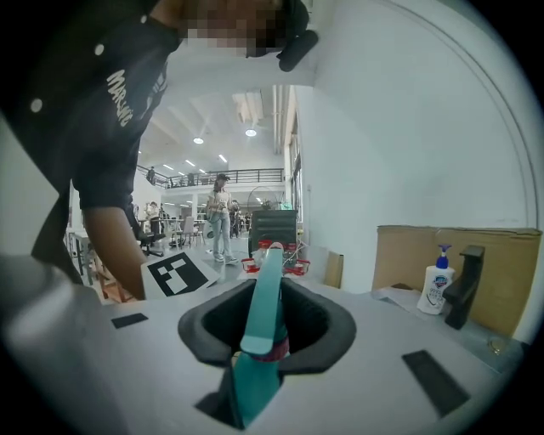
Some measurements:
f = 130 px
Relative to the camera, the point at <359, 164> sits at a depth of 65.9 centimetres.
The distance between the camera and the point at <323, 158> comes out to 125.8 centimetres.
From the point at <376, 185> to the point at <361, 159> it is 20.4 centimetres.
